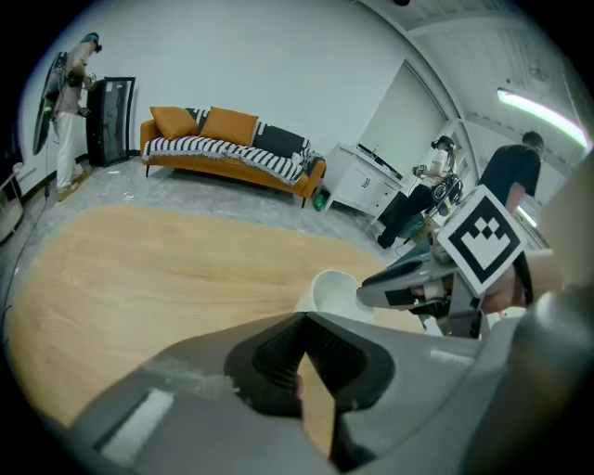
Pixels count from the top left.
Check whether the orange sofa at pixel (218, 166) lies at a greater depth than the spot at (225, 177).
no
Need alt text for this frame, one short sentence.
A gripper holds its jaws over a wooden table while people work in the room behind.
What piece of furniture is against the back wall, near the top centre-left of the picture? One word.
Sofa
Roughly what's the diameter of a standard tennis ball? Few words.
About 6.7 cm
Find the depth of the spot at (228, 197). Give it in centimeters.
around 110.8 cm
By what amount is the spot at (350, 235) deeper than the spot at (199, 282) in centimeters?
around 129.2 cm
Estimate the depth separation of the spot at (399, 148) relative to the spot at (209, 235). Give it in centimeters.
around 150.9 cm
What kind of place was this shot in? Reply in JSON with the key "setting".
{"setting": "indoor room"}
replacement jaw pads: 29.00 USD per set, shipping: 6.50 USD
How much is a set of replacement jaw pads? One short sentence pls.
A set of replacement jaw pads costs 29.00 USD.
